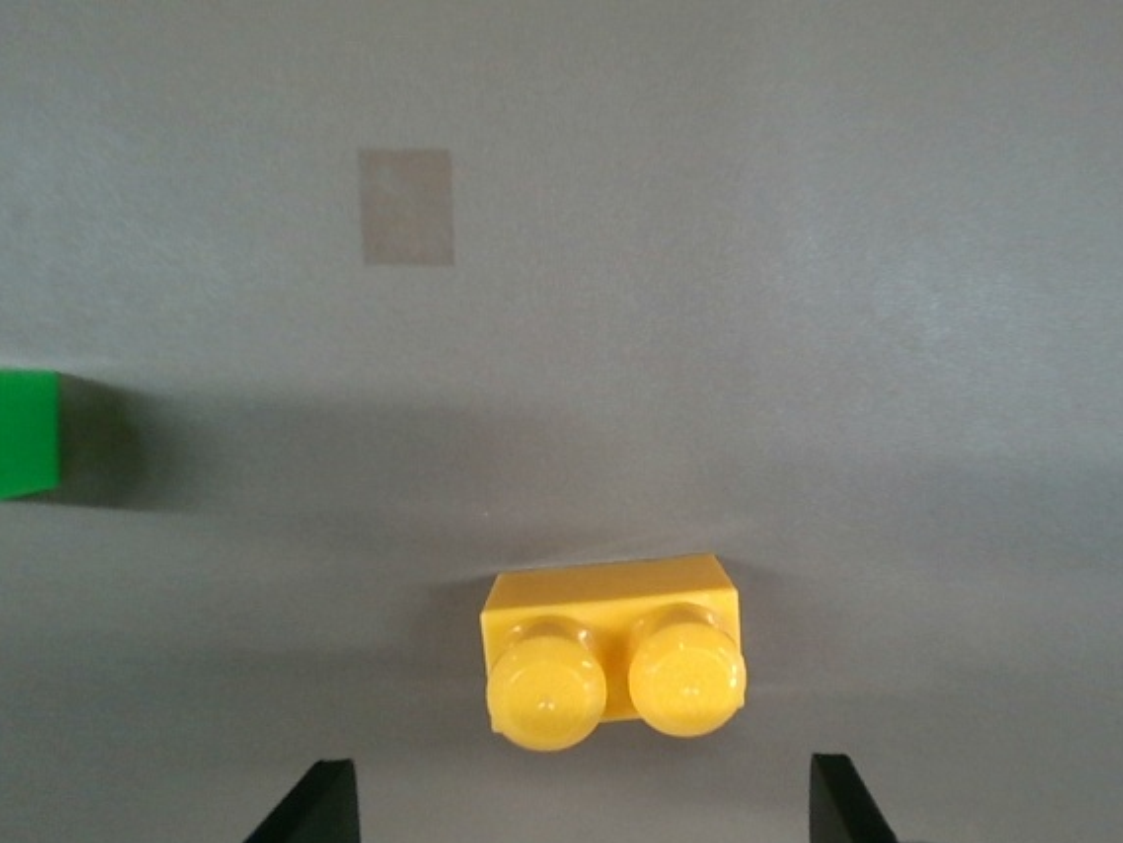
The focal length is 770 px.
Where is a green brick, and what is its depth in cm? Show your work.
Location: (26, 429)
Edge pixels: (29, 372), (29, 496)
Span in the image = 496 - 372 = 124 px
Actual span: about 3.1 cm
Depth = focal length * actual span / span in the image = 770 * 3.1 / 124 = 19.2 cm
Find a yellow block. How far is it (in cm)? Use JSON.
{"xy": [616, 666], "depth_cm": 18.2}
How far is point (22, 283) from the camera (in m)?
0.19
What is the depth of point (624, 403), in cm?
21.2
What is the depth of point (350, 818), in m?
0.15
